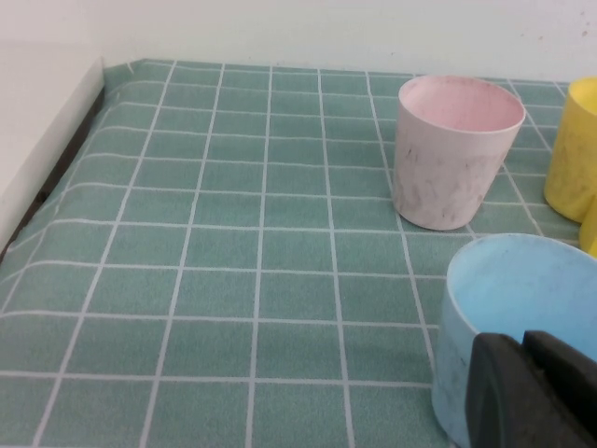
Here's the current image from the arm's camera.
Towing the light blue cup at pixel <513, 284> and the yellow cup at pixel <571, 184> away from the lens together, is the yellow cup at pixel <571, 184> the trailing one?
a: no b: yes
a
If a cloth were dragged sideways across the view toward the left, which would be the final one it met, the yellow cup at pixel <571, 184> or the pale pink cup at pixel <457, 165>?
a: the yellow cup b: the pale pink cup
b
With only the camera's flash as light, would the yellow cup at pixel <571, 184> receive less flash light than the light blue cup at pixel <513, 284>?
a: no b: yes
b
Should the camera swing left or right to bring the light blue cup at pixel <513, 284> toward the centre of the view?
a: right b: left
a
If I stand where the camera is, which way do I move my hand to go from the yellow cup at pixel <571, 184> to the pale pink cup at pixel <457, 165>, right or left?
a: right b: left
b
